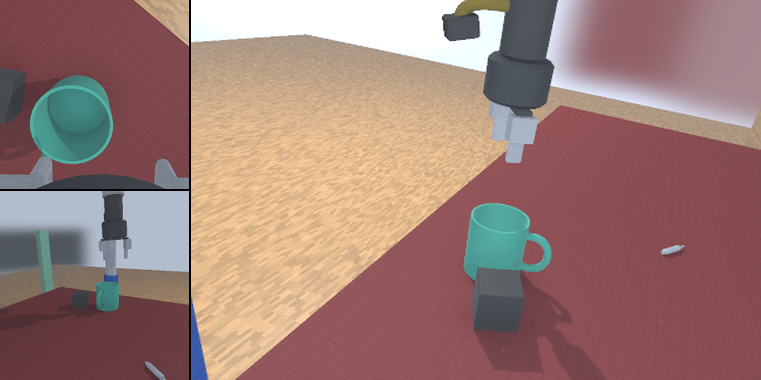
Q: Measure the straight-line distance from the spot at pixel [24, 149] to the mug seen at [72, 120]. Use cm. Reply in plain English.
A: Roughly 7.7 cm.
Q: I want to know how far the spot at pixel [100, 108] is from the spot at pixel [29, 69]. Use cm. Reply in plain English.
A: Looks like 9.9 cm.
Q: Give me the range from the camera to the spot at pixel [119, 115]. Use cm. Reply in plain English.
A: About 30.6 cm.
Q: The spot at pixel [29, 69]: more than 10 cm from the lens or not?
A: yep
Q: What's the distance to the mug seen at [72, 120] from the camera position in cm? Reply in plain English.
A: Estimated at 30.4 cm.
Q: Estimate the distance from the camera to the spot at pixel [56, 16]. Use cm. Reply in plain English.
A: It's 28.4 cm away.
